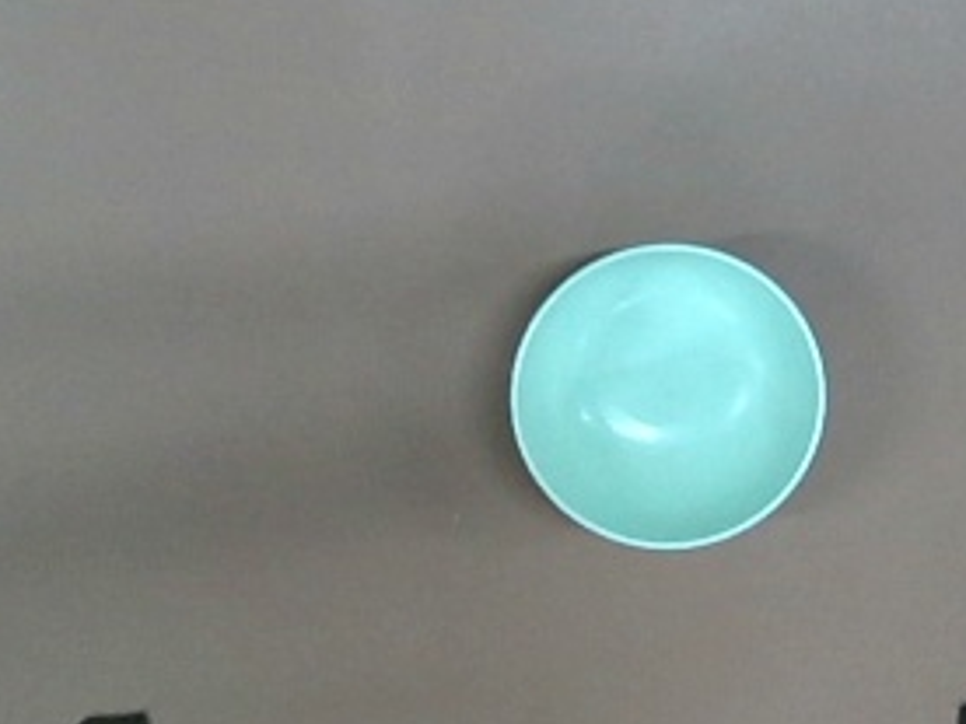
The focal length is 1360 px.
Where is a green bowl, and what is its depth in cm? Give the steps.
Location: (666, 389)
Edge pixels: (512, 396), (824, 396)
Apparent size = 824 - 512 = 312 px
True size ≈ 13.8 cm
Depth = focal length · true size / apparent size = 1360 · 13.8 / 312 = 60.2 cm
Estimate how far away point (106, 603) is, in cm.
64.4
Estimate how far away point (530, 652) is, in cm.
64.8
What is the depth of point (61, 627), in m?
0.65
